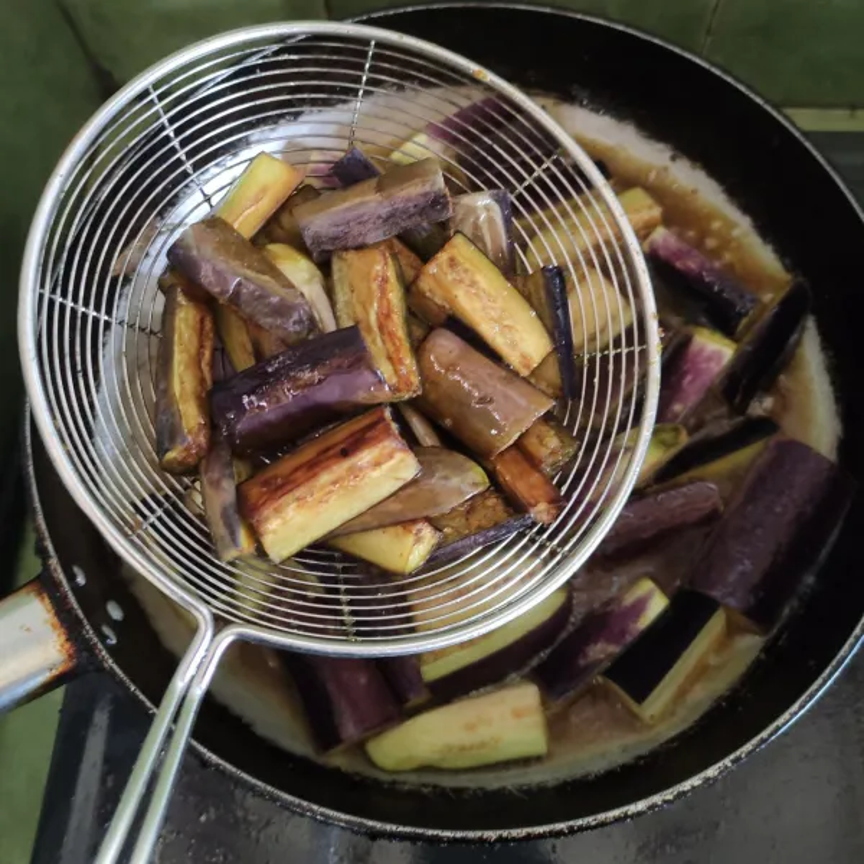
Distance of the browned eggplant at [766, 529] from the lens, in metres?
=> I'd say 0.438 metres.
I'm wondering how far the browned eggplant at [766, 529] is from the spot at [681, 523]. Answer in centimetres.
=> It comes to 2.8 centimetres.
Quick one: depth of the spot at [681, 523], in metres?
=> About 0.447 metres from the camera.
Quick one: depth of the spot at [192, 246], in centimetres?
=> Maybe 38.4 centimetres.
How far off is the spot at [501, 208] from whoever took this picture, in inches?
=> That's 16.3 inches.
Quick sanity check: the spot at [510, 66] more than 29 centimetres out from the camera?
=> yes
